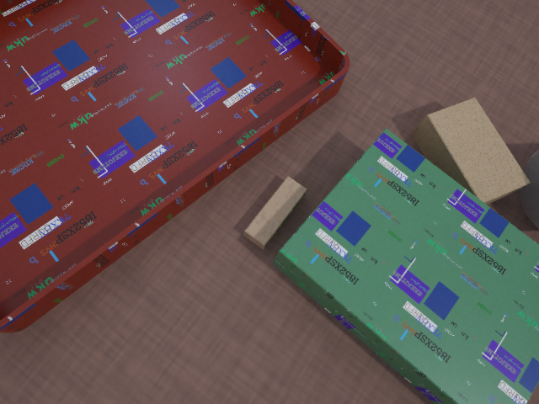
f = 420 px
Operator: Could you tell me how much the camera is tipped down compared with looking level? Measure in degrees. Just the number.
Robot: 70
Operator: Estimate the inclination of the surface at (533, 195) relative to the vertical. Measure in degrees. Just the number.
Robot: 0
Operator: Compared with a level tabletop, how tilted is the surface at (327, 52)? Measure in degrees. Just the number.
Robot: 90
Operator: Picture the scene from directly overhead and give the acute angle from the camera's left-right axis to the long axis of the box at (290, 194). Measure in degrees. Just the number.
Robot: 54
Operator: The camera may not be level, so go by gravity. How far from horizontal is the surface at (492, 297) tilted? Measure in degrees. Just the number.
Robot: 0
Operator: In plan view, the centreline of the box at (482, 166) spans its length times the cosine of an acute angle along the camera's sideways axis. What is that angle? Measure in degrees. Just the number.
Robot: 67
